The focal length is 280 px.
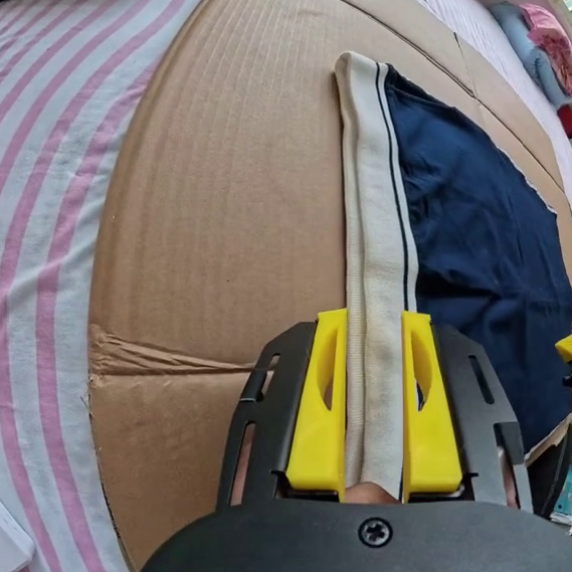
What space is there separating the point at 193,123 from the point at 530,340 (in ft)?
3.23

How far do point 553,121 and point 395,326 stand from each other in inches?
132.75

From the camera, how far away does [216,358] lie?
1.068ft

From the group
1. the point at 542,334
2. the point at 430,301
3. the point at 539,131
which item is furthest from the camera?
the point at 539,131

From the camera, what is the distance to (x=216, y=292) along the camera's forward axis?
340mm

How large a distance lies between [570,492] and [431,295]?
466.8cm

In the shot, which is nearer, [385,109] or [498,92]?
[385,109]

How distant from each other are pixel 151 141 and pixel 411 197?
427 millimetres

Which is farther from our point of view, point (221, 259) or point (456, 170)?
point (456, 170)

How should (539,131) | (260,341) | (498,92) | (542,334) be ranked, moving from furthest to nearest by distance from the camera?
(539,131) > (498,92) > (542,334) > (260,341)

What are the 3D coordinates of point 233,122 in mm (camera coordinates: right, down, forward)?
(-88, -236, 384)

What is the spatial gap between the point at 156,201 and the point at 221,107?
0.17 m

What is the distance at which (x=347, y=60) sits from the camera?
0.45 metres

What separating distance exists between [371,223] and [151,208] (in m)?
0.30

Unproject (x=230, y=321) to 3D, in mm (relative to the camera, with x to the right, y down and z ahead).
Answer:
(-67, 40, 341)

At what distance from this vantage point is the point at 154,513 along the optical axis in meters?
0.26

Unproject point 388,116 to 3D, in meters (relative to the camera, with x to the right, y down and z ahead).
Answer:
(0.178, -0.340, 0.478)

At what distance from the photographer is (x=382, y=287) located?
0.40 meters

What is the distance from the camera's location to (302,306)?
0.38 metres

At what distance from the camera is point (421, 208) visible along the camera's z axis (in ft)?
1.57

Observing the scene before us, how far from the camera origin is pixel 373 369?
369 millimetres

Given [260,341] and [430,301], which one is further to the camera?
[430,301]

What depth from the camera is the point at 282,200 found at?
39.5 centimetres
